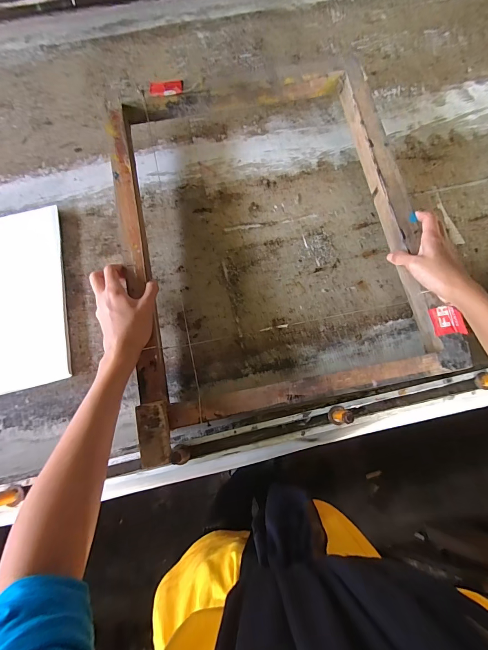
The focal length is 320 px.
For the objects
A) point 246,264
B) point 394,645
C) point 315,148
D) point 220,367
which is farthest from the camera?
point 315,148

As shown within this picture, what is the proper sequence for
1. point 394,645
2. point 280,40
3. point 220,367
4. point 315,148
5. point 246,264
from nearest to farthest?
point 394,645 < point 220,367 < point 246,264 < point 315,148 < point 280,40

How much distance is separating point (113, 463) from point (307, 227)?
42.4 centimetres

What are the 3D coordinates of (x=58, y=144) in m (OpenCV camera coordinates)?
(-0.322, -0.313, 0.555)

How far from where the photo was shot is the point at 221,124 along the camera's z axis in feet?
1.853

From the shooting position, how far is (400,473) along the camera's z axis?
1229mm

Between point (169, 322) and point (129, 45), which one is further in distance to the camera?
point (129, 45)

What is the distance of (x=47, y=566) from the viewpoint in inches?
9.81

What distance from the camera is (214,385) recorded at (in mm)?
432

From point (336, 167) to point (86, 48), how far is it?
54.4 centimetres

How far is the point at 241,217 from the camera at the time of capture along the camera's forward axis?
50.9 cm

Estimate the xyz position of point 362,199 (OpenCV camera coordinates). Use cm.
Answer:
(19.2, -20.4, 52.0)

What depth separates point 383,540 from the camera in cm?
116.9

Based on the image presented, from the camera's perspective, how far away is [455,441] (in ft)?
3.711

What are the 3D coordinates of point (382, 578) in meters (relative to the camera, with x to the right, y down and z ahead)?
(0.104, 0.191, 0.241)

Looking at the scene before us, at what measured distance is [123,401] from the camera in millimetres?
425

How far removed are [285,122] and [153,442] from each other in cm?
55.8

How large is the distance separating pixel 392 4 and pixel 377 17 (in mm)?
47

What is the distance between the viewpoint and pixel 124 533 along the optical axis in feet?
3.741

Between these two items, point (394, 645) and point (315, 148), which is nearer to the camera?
point (394, 645)

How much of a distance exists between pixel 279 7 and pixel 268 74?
12.05 inches

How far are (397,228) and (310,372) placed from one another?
0.231 metres
